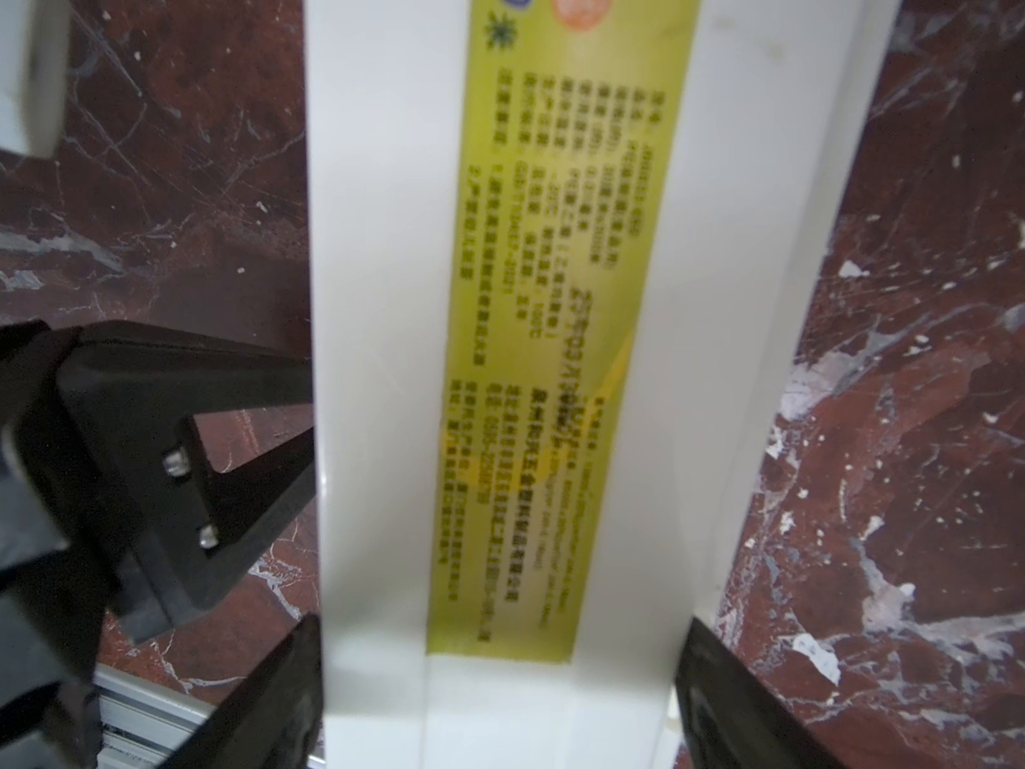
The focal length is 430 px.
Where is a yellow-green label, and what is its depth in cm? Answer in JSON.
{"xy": [575, 68], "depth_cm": 6.1}
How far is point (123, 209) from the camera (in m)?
0.18
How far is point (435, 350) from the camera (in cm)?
7.1
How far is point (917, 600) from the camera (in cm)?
16.6
